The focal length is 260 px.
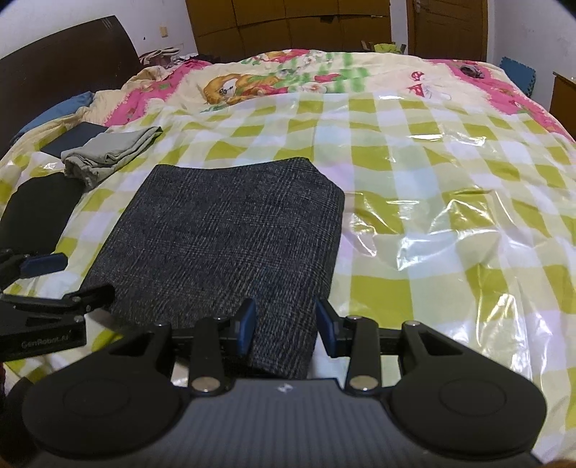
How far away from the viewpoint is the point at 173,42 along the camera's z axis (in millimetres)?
1547

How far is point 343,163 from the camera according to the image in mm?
335

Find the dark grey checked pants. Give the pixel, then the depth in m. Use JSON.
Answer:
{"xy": [230, 230], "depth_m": 0.227}

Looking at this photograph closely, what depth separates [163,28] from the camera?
139.5 cm

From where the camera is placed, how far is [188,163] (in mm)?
381

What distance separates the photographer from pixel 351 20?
4.930 feet

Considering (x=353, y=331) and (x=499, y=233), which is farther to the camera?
(x=499, y=233)

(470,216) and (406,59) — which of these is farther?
(406,59)

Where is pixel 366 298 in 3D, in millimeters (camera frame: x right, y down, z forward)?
(68, 50, 209)

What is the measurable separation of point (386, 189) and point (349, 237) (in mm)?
88

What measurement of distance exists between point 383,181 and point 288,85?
1.504 ft

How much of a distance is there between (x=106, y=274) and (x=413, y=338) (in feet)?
0.798

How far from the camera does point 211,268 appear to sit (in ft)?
0.664

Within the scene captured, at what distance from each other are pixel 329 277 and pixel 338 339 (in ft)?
0.397

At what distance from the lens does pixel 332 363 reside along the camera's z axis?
0.168 metres

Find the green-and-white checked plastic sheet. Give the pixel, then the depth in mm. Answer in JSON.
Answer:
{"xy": [432, 201], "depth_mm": 266}

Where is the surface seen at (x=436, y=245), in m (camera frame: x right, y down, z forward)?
(0.150, 0.008, 0.230)

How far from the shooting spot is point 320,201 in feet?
0.809

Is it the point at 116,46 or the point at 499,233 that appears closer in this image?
the point at 499,233
